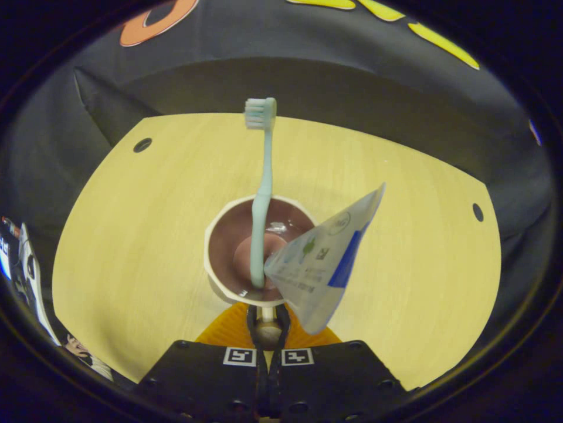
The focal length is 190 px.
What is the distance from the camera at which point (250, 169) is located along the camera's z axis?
24.5 centimetres

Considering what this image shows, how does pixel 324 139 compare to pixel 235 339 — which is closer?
pixel 235 339

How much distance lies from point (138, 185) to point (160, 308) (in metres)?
0.20

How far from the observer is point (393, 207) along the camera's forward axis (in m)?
0.22

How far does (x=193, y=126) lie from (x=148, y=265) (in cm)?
28.0

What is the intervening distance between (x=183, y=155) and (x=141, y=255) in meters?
0.18

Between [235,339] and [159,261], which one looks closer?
[235,339]

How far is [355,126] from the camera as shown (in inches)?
12.25

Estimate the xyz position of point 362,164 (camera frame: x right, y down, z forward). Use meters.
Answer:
(0.116, -0.078, 0.254)

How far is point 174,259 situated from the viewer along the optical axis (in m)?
0.18

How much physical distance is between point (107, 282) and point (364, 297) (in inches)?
12.28

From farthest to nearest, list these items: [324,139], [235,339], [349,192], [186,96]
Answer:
1. [186,96]
2. [324,139]
3. [349,192]
4. [235,339]

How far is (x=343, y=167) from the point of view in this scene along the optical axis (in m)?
0.25

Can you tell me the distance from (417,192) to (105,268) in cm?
45.7

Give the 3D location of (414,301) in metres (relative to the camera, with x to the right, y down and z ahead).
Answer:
(0.155, 0.109, 0.158)

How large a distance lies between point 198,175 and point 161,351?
0.834 ft

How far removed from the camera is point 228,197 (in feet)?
0.73

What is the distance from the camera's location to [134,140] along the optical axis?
29.4 centimetres

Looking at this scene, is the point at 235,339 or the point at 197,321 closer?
the point at 235,339

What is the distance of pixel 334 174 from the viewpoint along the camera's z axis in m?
0.24

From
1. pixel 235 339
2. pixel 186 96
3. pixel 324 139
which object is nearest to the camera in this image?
pixel 235 339

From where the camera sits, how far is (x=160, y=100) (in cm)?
34.8

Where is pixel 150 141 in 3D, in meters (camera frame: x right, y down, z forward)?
(-0.245, -0.162, 0.286)
